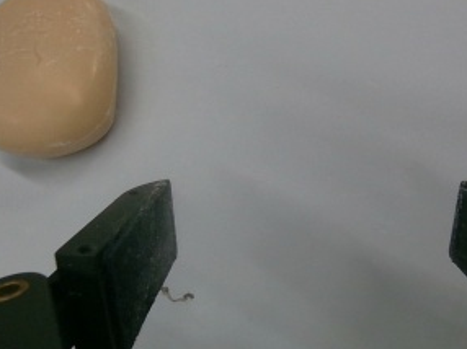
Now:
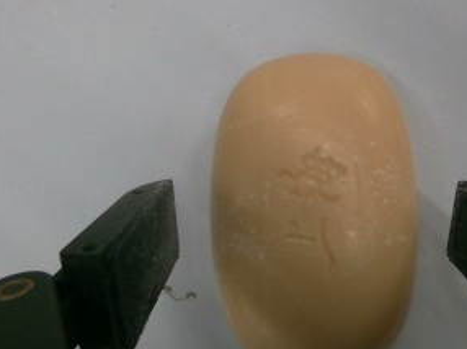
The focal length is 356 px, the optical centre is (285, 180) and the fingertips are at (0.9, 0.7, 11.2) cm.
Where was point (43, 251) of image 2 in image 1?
out of view
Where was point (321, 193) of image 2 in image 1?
[37, 31]
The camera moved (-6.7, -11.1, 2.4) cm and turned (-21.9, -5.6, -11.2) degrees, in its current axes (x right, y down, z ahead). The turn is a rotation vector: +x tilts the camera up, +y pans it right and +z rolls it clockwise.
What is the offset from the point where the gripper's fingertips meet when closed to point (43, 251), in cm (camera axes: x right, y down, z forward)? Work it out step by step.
In image 1: out of view, so can't triangulate
Depth ≈ 12.3 cm
Right of the camera = (x - centre x) · depth / focal length = (43 - 285) · 12.3 / 356 = -8.4 cm
Down from the camera = (y - centre y) · depth / focal length = (251 - 180) · 12.3 / 356 = 2.5 cm
Offset = (right, down, depth) - fingertips = (-8.4, 2.5, 12.3) - (0.9, 0.7, 11.2) = (-9.3, 1.8, 1.1) cm
Is that point where the fingertips would close? no
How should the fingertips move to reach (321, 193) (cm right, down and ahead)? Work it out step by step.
In image 1: (37, 31)
Lens distortion: small
Without the rotation = (37, 31) rotated by (21.9, 5.6, 11.2) degrees = (74, -212)
Disparity in y = -212 - 193 = -405 px
Pixels from centre = -212 - 180 = -392 px
Depth = (focal length · move down - pixels from centre · move ahead) / disparity = (356 · (-11.1) - (-392) · 2.4) / (-405) = (-3951.6 - (-940.8)) / (-405) = -3010.8 / (-405) = 7.4 cm
Right of the camera = (x - centre x) · depth / focal length = (321 - 285) · 7.4 / 356 = 0.7 cm
Down from the camera = (y - centre y) · depth / focal length = (193 - 180) · 7.4 / 356 = 0.3 cm
Offset = (right, down, depth) - fingertips = (0.7, 0.3, 7.4) - (0.9, 0.7, 11.2) = (-0.2, -0.4, -3.8) cm
Is that point where the fingertips would close? maybe
